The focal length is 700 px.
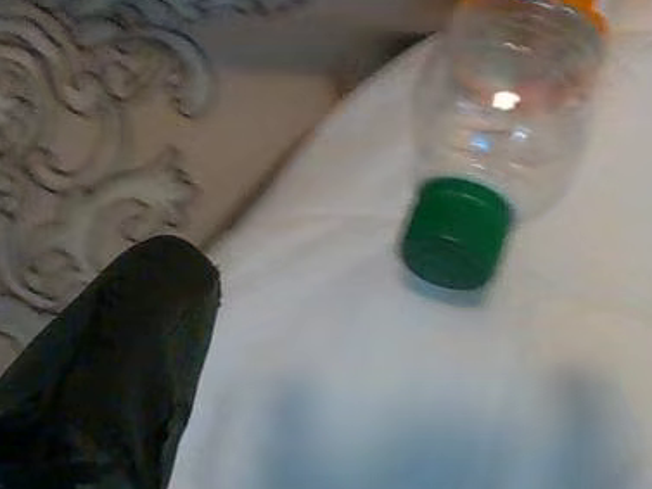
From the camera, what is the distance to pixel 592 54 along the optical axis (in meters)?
0.200

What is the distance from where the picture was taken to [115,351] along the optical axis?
0.075 meters

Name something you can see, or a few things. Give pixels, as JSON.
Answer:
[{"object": "clear plastic bottle", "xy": [523, 71]}]

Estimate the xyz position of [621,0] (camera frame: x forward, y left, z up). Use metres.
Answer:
(0.244, -0.110, 0.090)

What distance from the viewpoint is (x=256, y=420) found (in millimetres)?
216

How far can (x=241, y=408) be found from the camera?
0.219m

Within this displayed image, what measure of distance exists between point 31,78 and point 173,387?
14.1cm

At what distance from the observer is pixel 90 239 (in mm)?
214

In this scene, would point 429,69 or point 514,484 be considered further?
point 429,69

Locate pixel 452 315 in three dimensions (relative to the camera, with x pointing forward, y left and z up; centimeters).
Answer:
(20.8, -3.8, -2.2)

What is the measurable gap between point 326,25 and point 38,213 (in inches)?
4.46

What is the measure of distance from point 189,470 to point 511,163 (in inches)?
5.29

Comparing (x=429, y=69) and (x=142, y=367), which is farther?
(x=429, y=69)

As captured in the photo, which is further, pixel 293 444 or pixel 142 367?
pixel 293 444

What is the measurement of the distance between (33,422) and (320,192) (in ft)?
0.596

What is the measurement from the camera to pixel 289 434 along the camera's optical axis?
211mm

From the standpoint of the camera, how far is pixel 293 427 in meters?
0.211

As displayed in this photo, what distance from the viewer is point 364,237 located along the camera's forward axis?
0.226 meters
